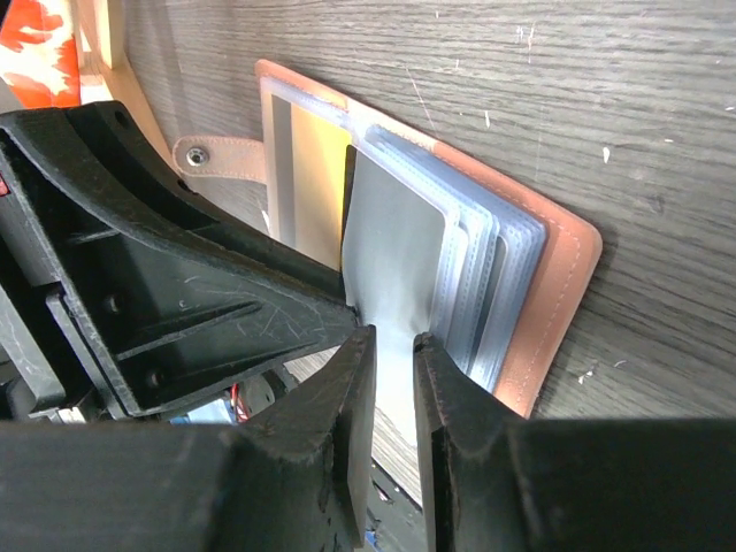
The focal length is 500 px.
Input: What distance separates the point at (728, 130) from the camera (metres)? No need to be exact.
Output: 0.08 meters
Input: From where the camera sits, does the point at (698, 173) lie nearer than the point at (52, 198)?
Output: yes
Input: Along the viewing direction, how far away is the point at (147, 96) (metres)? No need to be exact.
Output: 0.39 meters
